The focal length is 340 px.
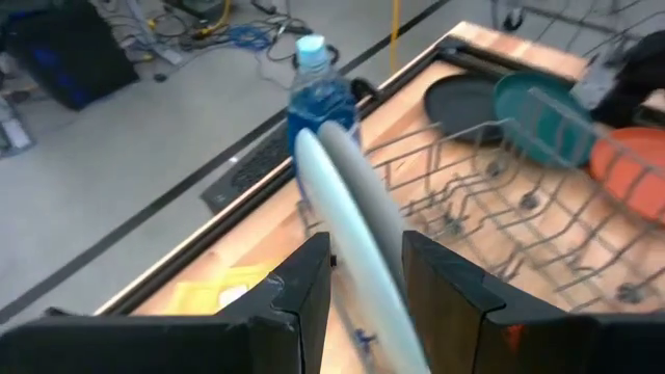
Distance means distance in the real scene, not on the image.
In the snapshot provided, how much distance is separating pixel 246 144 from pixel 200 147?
25.5 cm

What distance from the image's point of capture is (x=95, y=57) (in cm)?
194.5

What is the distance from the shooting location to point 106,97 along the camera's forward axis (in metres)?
2.108

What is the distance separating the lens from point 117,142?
1.842m

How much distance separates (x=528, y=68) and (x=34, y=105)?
2723mm

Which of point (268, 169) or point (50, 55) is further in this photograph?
point (50, 55)

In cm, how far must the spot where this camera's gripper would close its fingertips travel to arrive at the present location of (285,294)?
4.9

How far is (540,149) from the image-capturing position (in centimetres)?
54.7

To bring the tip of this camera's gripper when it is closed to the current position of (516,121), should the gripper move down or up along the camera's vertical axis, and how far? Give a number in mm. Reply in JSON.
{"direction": "up", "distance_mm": 139}

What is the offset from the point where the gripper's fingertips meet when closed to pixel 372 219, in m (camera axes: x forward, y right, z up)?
(0.113, 0.014, 0.000)

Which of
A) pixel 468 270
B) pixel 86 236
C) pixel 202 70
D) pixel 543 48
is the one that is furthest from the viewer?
pixel 202 70

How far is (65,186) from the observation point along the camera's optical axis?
5.495 feet

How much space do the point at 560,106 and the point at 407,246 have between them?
675 mm

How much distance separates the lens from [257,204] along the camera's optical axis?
1.849 feet

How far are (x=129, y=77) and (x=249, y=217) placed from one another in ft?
6.966

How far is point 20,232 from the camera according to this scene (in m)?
1.522

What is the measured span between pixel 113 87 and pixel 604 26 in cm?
317.5

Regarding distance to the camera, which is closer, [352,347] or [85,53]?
[352,347]

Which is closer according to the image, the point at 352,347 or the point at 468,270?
the point at 468,270

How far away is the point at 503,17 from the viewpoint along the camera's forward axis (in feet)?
7.611

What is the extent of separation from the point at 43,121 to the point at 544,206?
2.610 metres

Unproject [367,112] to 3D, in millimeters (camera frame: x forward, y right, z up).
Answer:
(685, 65, 158)

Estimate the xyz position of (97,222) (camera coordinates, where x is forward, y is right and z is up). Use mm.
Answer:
(1519, -1084, -147)

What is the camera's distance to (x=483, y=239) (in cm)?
49.7

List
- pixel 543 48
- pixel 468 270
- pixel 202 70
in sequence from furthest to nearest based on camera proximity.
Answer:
pixel 202 70
pixel 543 48
pixel 468 270

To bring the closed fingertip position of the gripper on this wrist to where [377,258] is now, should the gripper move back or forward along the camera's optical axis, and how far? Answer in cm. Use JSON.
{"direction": "forward", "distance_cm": 10.1}

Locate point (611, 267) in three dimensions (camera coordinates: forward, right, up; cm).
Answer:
(46.5, 38.6, -10.8)
